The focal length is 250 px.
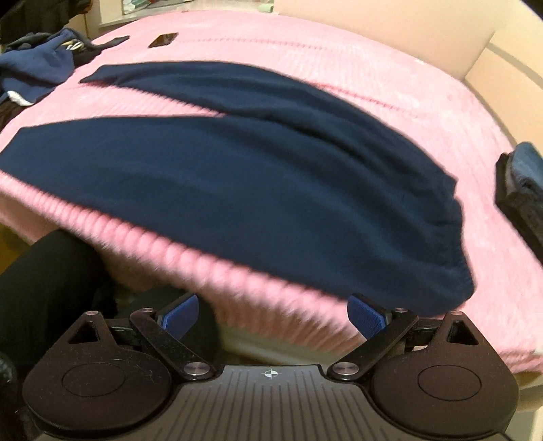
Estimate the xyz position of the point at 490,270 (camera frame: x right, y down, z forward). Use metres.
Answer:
(0.331, 0.052, 0.284)

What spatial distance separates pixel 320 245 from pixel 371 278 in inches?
2.40

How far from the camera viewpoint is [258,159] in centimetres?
29.7

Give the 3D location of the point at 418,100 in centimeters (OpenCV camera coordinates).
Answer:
(41.1, -38.4, 56.6)

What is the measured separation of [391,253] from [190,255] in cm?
20.3

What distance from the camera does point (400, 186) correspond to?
313mm

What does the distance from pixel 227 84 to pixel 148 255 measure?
0.367 meters

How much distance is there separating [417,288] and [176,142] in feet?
1.092

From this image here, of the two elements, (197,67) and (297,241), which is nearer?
(297,241)

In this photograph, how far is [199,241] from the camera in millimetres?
235

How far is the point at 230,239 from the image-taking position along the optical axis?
0.778ft

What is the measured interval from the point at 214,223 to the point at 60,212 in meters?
0.205

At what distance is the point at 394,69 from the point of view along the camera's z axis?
718 mm

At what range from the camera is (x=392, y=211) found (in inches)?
11.10

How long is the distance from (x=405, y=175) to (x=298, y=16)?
1419 mm

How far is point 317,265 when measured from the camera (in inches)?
9.25

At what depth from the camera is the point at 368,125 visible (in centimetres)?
37.8

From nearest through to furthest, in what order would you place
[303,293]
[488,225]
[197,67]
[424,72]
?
[303,293]
[488,225]
[197,67]
[424,72]

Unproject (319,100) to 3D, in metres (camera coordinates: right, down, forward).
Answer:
(0.082, -0.241, 0.405)

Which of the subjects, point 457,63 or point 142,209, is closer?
point 142,209

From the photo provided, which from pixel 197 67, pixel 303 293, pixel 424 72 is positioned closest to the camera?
pixel 303 293

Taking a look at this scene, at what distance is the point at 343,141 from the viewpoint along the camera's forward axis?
1.065 feet

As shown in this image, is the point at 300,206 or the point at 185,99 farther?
the point at 185,99
